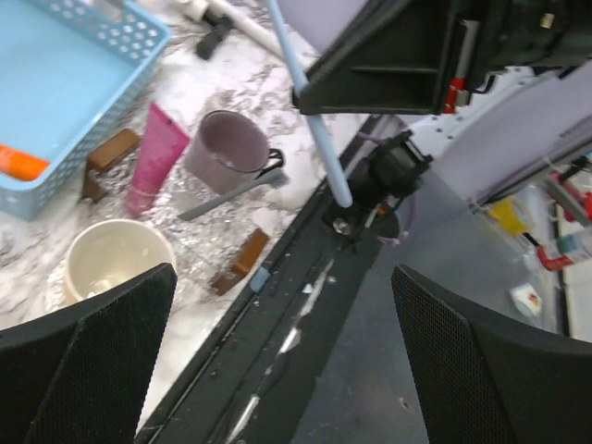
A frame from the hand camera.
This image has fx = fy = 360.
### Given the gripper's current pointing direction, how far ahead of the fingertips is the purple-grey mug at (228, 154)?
About 0.314 m.

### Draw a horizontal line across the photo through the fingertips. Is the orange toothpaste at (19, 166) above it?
Yes.

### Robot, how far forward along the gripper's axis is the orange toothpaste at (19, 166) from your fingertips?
About 0.187 m.

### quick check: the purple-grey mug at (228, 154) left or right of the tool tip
Left.

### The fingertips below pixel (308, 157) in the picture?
Yes.

